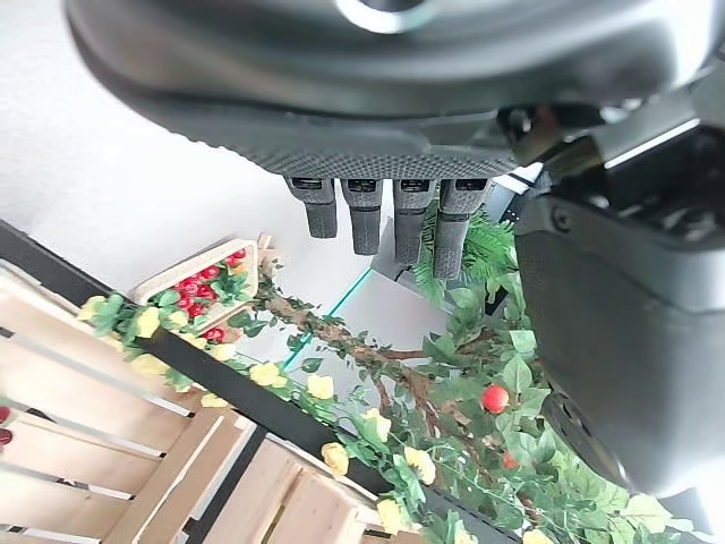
[INFO] distance from camera to point (x=96, y=171): 77 cm
[INFO] closest to lens, point (x=460, y=27) or point (x=420, y=146): Point (x=460, y=27)
[INFO] farthest of point (x=399, y=34) and point (x=31, y=127): Point (x=31, y=127)
[INFO] lens-to-point (x=641, y=251) distance: 5 cm
[INFO] point (x=632, y=162) distance from viewpoint: 5 cm
[INFO] Euclidean point (x=420, y=146)–point (x=399, y=34): 2 cm
[INFO] point (x=632, y=162)–point (x=31, y=127) distance: 93 cm
